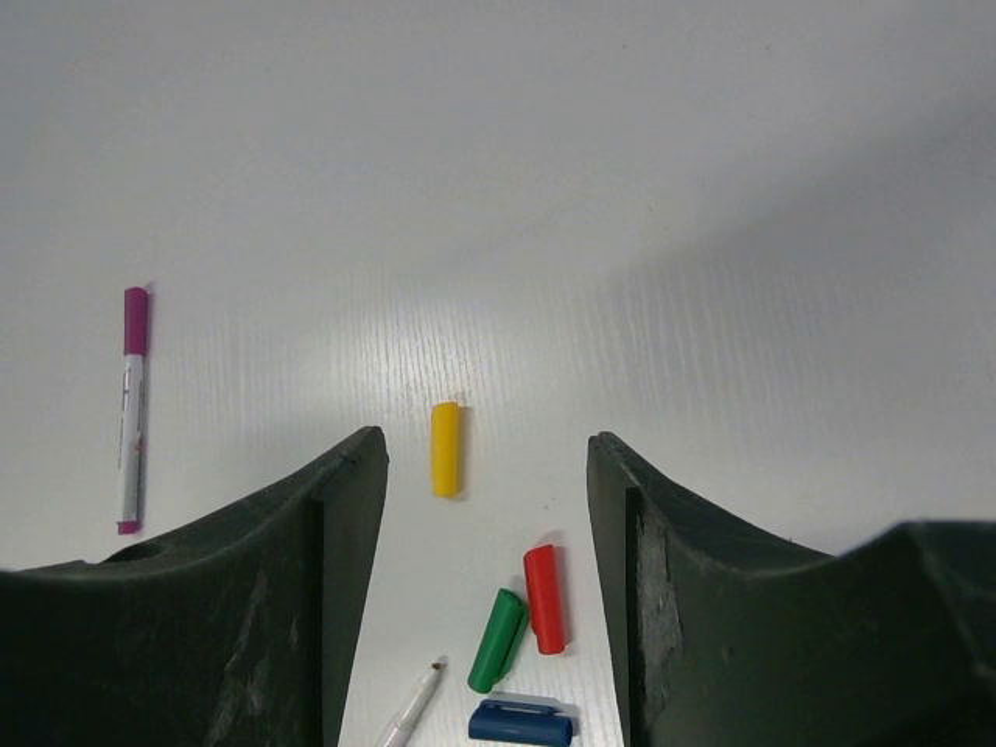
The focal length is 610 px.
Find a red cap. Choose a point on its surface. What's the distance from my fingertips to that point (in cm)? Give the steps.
Where the fingertips would meet: at (497, 438), depth ≈ 14.9 cm
Red cap: at (539, 598), depth ≈ 24.4 cm
Forward = object depth - fingertip depth = 24.4 - 14.9 = 9.5 cm
Right of the fingertips ≈ 1.5 cm
Down from the fingertips ≈ 7.5 cm
Total distance = sqrt(forward^2 + right^2 + down^2) = sqrt(9.5^2 + 1.5^2 + 7.5^2) = 12.2 cm
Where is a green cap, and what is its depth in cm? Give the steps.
Position in the image: (498, 640)
Edge pixels: (483, 693), (517, 593)
Apparent size = sqrt((517 - 483)^2 + (693 - 593)^2) = 106 px
Real size ≈ 4.3 cm
Depth = focal length * real size / apparent size = 610 * 4.3 / 106 = 24.7 cm
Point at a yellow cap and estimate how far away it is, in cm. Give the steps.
Position in the image: (445, 447)
Edge pixels: (445, 402), (445, 495)
Apparent size = 495 - 402 = 93 px
Real size ≈ 4.1 cm
Depth = focal length * real size / apparent size = 610 * 4.1 / 93 = 26.9 cm
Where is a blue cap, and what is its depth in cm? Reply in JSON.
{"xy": [522, 722], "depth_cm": 23.9}
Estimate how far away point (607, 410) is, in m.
0.253
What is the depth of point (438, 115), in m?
0.309
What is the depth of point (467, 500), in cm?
27.1
